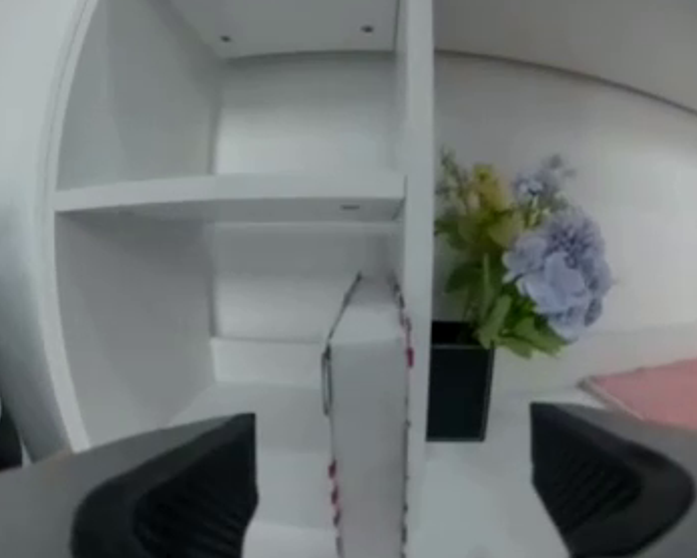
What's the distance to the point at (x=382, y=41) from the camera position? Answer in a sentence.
I'd say 33.2cm.
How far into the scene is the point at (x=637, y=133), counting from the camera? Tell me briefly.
About 34.2cm from the camera.
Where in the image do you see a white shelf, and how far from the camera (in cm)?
(x=238, y=191), 16.8cm
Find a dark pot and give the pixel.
(x=460, y=382)
